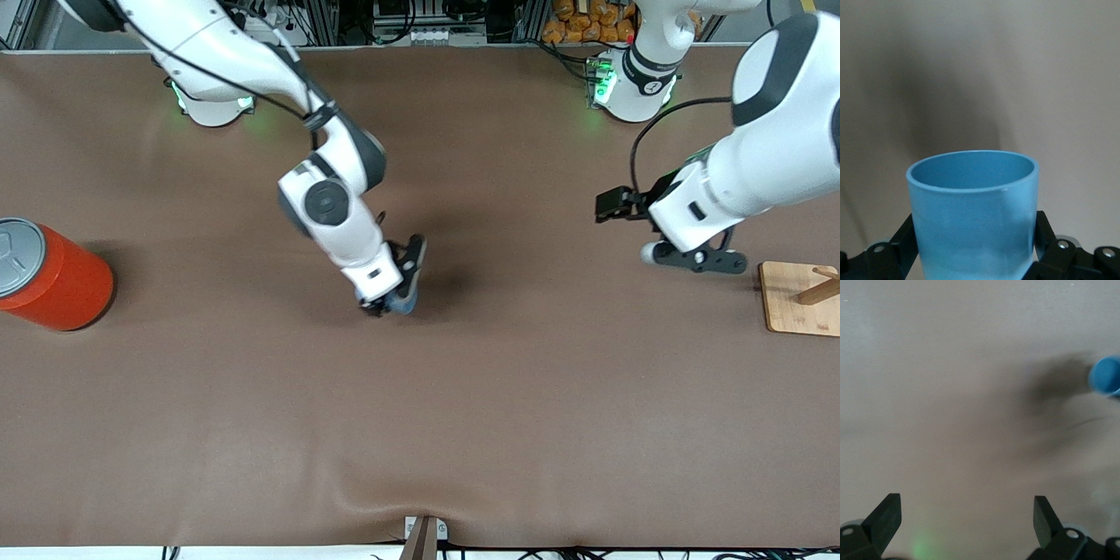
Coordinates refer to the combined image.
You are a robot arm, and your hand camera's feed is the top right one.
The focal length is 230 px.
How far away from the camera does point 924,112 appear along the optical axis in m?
0.231

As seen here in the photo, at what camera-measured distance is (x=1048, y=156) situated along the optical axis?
8.76 inches

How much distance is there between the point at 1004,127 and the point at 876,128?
0.424 feet

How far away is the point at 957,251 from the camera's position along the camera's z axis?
0.109m

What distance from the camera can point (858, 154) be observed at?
0.232 meters

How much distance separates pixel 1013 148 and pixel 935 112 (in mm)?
86

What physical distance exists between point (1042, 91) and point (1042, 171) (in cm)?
8.0

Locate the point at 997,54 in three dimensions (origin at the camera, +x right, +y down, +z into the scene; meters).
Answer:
(0.018, -0.087, 0.229)

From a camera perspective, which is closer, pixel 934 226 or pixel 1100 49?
pixel 934 226

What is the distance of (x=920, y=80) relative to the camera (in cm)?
23.4

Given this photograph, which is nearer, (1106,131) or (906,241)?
(906,241)

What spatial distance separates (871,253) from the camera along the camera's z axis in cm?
11.0

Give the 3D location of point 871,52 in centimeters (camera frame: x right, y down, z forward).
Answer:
(-11.1, -9.0, 23.8)

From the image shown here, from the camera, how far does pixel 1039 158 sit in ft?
0.731

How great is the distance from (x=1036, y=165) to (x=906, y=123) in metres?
0.145

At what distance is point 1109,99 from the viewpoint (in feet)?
0.721

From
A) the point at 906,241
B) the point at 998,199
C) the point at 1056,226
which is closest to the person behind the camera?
the point at 998,199
